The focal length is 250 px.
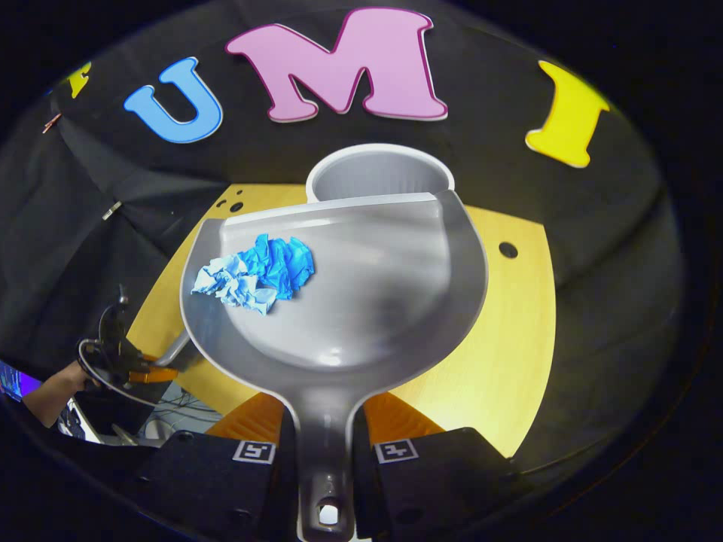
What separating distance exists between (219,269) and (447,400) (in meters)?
0.372

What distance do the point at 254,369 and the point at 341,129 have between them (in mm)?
491

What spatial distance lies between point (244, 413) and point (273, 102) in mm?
538

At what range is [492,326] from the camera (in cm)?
36.5

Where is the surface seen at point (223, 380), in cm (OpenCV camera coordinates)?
(-26.2, 24.8, 37.0)

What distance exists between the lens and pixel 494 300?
1.275 ft

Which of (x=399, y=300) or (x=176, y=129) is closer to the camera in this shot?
(x=399, y=300)

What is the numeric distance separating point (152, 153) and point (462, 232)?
885mm

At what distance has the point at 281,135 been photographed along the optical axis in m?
0.444

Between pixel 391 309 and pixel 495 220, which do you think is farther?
pixel 495 220

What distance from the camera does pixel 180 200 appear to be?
68.9cm

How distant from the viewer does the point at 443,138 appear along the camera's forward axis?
0.367 meters

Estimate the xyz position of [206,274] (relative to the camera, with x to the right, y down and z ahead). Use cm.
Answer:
(-10.8, 0.2, 14.3)

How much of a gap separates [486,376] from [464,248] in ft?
0.985

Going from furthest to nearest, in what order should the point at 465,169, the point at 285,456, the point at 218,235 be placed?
the point at 465,169 → the point at 218,235 → the point at 285,456

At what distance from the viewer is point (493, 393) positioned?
0.988ft

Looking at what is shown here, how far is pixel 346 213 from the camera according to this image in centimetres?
17.2

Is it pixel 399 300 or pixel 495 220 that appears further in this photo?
pixel 495 220

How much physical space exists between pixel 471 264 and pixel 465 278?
1.1cm

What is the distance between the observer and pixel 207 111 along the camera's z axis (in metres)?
0.343

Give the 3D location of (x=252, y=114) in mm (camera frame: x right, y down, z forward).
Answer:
(-213, -390, 376)

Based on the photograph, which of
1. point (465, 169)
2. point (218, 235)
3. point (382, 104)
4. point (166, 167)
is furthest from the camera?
point (166, 167)

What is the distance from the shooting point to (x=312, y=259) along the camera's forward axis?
16.8 cm
